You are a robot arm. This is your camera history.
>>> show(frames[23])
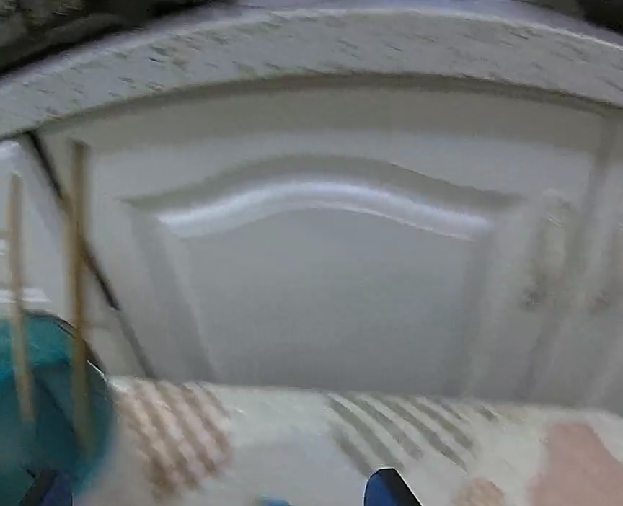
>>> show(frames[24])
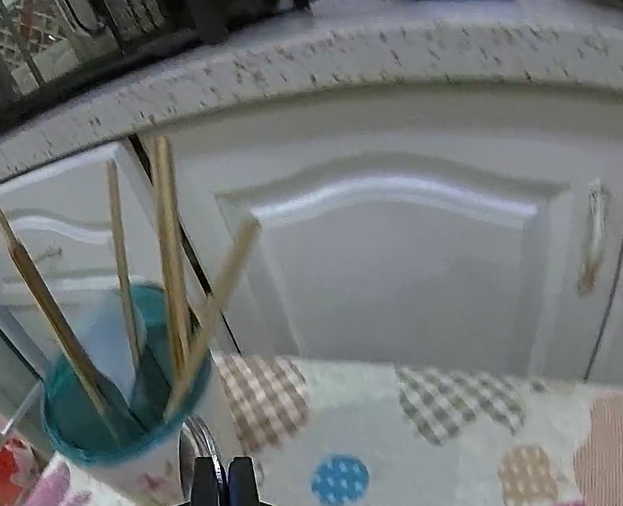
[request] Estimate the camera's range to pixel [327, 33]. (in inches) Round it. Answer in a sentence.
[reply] It's about 12 inches away.
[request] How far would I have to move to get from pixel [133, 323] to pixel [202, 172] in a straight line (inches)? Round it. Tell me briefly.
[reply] Best guess: 7 inches.
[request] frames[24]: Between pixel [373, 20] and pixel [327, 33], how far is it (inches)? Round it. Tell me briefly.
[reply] About 2 inches apart.
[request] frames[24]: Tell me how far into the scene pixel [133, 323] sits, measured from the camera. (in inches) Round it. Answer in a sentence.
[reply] That's 11 inches.
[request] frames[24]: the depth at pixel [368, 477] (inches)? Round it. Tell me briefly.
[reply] 11 inches from the camera.
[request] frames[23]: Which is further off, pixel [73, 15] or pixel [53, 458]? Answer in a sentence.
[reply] Pixel [73, 15] is further away.
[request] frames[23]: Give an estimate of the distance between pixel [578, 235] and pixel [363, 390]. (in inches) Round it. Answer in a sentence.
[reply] It comes to 11 inches.
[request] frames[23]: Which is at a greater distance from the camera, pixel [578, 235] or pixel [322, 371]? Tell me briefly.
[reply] Looks like pixel [322, 371].
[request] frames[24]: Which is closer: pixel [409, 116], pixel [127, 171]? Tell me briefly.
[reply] Pixel [409, 116], I think.
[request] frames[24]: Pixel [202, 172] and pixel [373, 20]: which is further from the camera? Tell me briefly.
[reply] pixel [202, 172]
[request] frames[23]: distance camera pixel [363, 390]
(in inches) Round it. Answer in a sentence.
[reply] It's roughly 18 inches from the lens.
